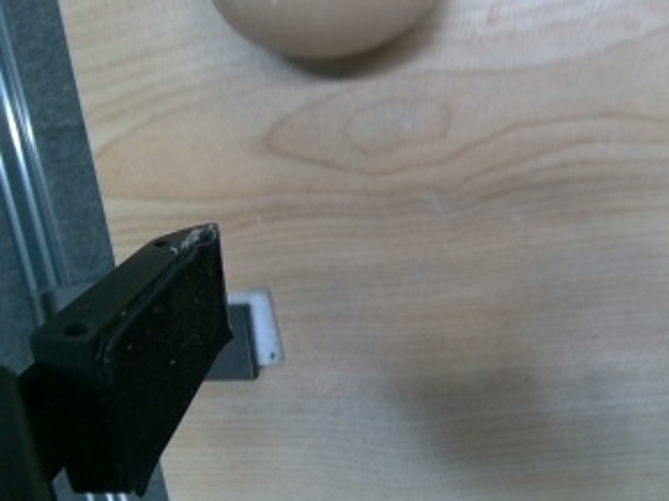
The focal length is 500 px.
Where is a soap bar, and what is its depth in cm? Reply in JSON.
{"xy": [313, 10], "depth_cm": 9.3}
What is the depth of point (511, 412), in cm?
12.8
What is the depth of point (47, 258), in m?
0.87
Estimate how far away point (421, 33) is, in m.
0.11
